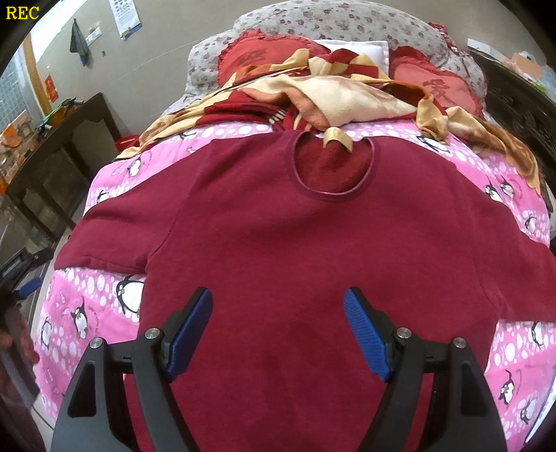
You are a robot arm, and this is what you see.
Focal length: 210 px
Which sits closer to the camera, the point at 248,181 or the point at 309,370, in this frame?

The point at 309,370

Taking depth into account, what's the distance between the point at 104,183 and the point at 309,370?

About 0.47 m

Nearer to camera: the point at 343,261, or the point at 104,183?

The point at 343,261

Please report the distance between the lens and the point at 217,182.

About 0.23 m

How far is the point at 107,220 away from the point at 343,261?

About 0.33 m

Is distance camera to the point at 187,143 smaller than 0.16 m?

No

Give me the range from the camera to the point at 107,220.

About 0.25 m

